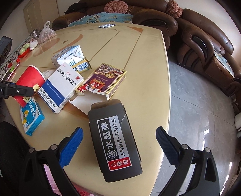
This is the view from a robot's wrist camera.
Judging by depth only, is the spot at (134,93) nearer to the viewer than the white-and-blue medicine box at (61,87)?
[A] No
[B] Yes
[A]
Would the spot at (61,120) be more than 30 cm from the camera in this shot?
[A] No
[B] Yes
[A]
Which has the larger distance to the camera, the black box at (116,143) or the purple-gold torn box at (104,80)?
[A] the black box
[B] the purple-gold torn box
[B]
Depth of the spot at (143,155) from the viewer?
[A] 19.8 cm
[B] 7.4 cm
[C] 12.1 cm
[C]
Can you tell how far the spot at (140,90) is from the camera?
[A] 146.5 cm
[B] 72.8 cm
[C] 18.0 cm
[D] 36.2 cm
[C]
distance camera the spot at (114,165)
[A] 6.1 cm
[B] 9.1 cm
[B]
